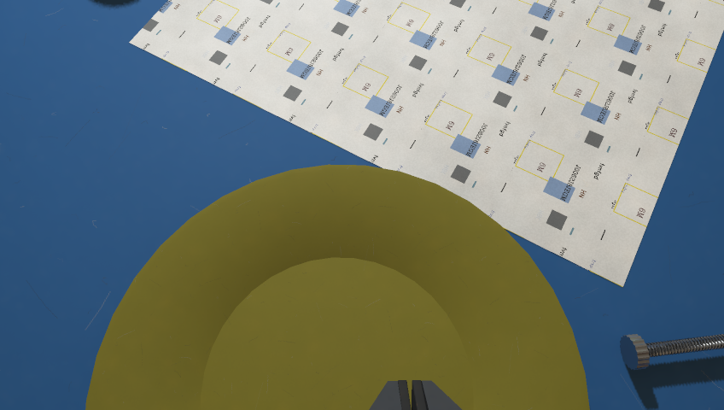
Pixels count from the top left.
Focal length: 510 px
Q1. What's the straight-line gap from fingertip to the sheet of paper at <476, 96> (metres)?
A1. ~0.199 m.

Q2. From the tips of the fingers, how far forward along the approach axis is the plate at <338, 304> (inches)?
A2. ~4.5 in.

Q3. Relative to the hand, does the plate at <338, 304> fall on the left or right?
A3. Left.

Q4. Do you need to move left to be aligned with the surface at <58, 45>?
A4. Yes.

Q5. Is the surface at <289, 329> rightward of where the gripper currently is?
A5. No.

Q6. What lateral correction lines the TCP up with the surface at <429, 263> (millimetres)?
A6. Right 21 mm.

